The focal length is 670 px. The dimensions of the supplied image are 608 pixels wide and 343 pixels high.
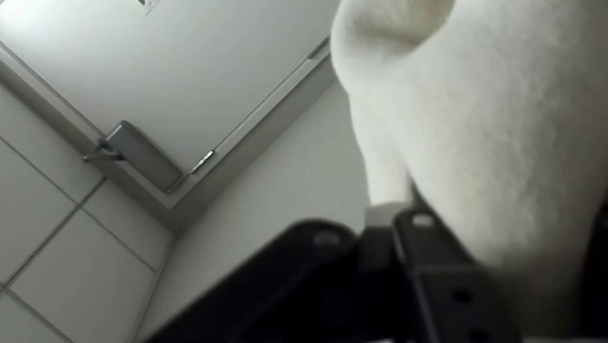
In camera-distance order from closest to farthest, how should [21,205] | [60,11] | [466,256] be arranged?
[466,256] → [21,205] → [60,11]

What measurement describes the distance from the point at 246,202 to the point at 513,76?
225.0 cm

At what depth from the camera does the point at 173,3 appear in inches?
102.47

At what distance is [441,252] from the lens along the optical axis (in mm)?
115

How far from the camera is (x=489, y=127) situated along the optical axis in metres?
0.115

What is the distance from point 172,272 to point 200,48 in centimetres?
87.1

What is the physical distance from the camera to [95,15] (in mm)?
2620

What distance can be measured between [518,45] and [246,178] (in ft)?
8.292

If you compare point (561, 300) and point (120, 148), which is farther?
point (120, 148)

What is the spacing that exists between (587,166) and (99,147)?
2745mm

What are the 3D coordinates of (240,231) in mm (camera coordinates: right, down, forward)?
(-195, 186, 2140)

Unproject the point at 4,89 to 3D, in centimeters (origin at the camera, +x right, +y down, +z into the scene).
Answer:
(-114.3, -31.9, 263.7)

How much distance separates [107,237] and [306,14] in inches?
43.34

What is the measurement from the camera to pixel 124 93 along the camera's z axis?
269.5 cm

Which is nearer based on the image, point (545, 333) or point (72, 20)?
point (545, 333)

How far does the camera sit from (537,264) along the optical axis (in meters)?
0.115

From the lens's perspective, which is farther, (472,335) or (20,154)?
(20,154)

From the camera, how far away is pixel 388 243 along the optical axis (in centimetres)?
12.8

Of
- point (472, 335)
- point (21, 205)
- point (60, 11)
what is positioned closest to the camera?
point (472, 335)

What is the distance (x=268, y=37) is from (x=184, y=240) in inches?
33.12

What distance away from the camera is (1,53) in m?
2.634

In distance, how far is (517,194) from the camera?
113 millimetres

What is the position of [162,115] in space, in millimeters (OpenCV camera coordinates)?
(-563, -226, 2713)
